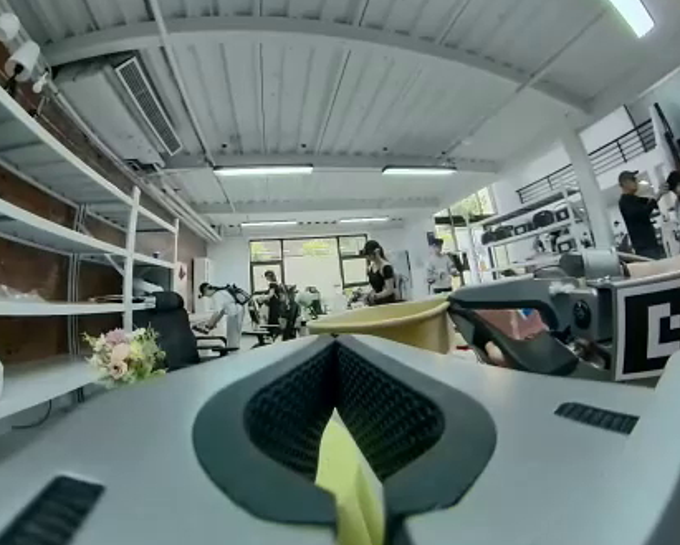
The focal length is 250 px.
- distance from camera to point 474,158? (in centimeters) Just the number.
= 396.2
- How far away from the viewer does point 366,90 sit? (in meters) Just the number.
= 2.160
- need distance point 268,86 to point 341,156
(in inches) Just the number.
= 65.9
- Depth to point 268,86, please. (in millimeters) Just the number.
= 1952
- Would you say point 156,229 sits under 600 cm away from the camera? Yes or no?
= yes
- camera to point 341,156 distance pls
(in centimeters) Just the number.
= 345.6
